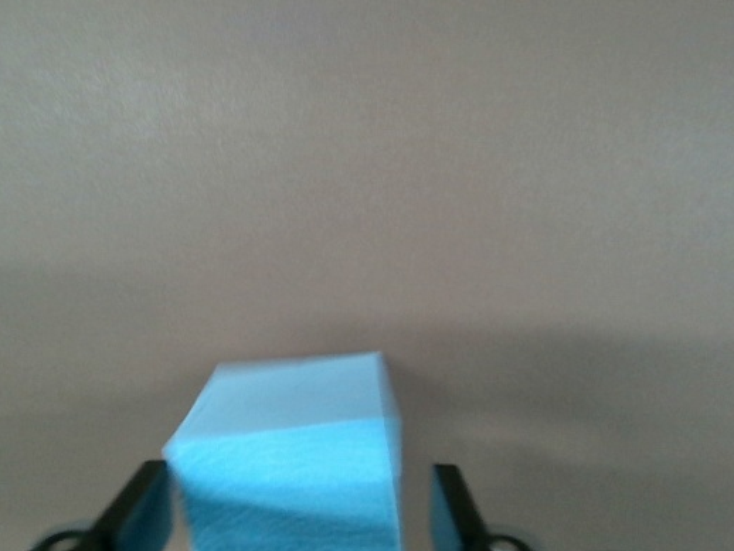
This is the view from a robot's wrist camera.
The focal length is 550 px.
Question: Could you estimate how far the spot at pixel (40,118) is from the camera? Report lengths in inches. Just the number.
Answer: 7.4

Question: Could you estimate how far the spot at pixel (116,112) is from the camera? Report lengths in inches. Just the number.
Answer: 7.4

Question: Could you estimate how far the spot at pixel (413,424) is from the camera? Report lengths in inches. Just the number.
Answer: 7.9

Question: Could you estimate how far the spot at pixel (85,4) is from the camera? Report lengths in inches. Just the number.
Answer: 7.3

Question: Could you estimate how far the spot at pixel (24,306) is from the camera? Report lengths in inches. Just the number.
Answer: 7.6

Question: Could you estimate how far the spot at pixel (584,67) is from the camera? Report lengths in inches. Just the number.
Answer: 7.5

